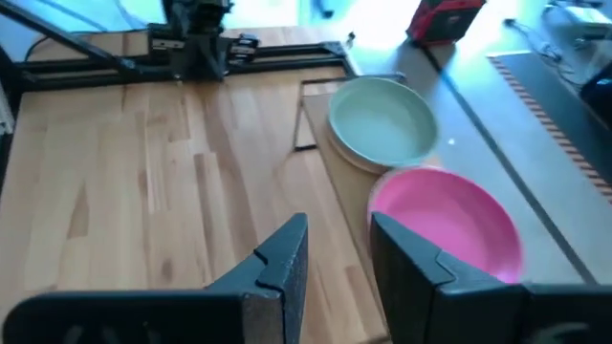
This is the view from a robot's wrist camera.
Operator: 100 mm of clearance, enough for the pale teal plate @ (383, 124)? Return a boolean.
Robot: false
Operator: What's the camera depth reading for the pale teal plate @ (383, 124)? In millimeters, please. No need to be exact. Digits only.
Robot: 532
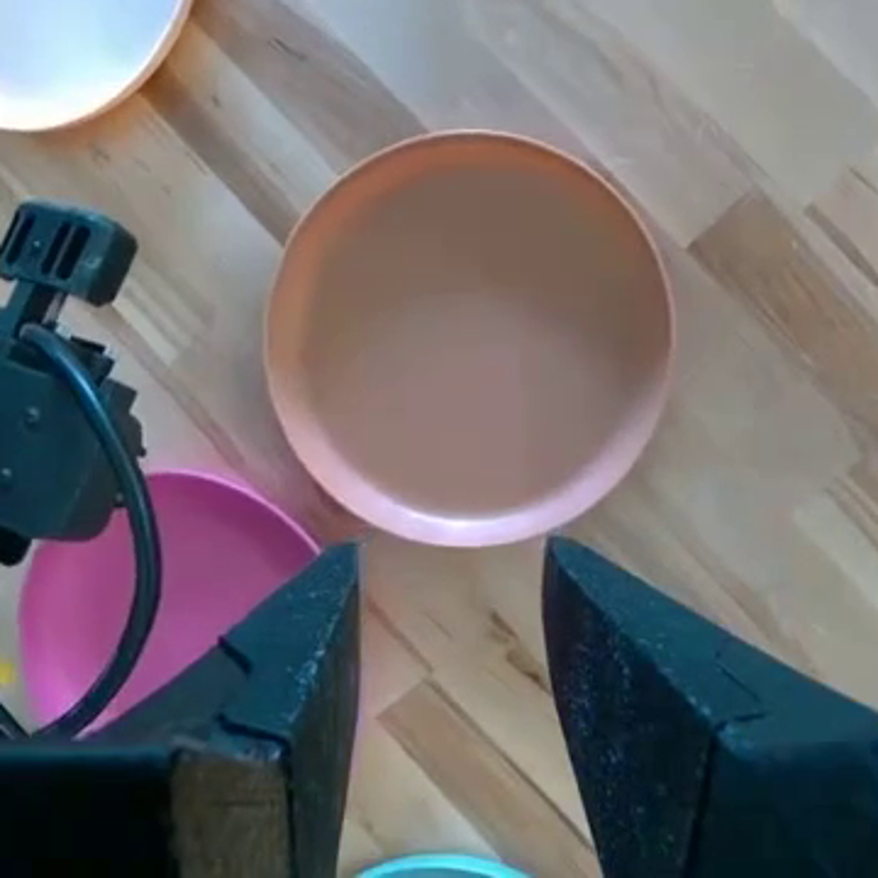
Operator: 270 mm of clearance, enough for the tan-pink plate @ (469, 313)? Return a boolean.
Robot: true
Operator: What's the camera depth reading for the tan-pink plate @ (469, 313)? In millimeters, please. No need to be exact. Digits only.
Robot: 371
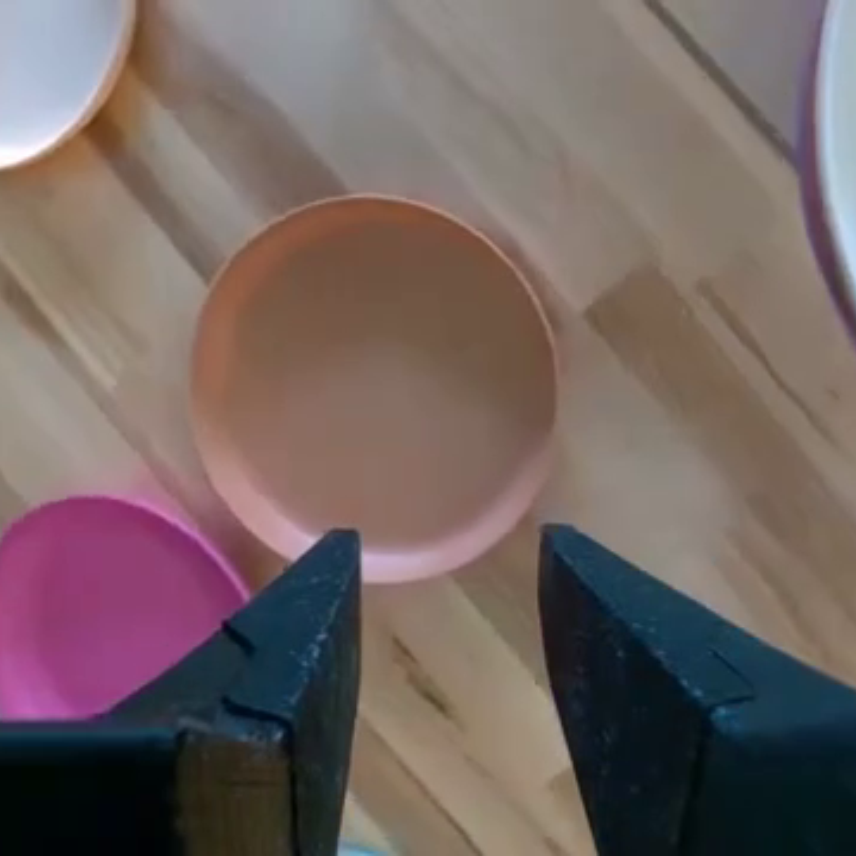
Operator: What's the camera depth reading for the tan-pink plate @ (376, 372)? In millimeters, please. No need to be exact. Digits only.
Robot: 383
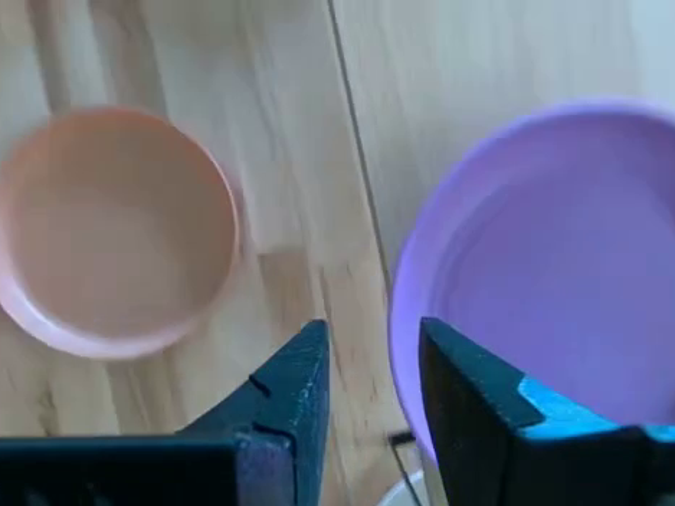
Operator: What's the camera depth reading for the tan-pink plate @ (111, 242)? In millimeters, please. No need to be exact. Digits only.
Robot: 357
